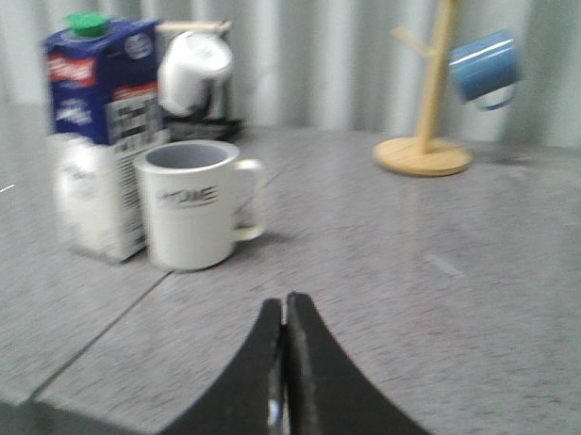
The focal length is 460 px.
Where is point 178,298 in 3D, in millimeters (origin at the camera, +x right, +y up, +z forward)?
(-91, -65, 379)

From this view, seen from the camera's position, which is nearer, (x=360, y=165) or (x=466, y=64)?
(x=466, y=64)

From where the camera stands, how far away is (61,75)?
1.204ft

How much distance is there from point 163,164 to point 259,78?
1.493 feet

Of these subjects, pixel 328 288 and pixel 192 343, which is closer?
pixel 192 343

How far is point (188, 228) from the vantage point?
391 mm

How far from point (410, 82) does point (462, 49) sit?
0.560 feet

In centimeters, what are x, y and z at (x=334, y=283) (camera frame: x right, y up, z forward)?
(3.7, -5.6, 39.3)

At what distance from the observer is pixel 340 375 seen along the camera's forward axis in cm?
7.9

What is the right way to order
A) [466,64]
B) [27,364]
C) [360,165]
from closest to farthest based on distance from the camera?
[27,364]
[466,64]
[360,165]

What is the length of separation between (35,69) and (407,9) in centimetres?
79.3

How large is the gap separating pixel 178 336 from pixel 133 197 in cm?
14.3

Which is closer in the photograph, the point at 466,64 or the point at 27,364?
the point at 27,364

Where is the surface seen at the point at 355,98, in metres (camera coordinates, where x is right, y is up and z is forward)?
(0.110, 0.203, 0.786)

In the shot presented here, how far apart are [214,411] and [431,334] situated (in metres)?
0.294

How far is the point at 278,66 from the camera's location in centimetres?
80.0

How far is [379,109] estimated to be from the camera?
788 mm

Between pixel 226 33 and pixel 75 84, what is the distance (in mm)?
390

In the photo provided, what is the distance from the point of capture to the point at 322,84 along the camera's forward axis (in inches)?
31.43

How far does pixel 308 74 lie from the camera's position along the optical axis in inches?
31.77

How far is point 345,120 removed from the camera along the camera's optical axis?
0.804m

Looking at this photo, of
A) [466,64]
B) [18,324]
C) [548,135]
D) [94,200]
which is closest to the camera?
[18,324]

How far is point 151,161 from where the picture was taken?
411 millimetres
